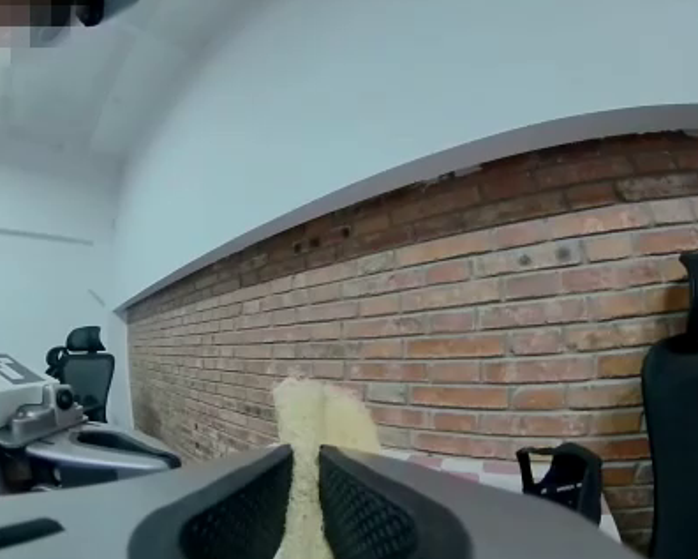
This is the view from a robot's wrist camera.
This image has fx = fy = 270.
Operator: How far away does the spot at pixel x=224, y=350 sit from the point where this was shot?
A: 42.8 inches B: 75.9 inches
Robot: A
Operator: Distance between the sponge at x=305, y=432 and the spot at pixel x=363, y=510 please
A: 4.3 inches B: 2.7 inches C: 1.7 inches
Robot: C
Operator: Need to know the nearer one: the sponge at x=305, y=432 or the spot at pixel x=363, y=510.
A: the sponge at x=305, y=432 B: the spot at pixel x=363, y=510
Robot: B
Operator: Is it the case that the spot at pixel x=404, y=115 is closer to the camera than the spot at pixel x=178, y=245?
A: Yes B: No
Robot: A
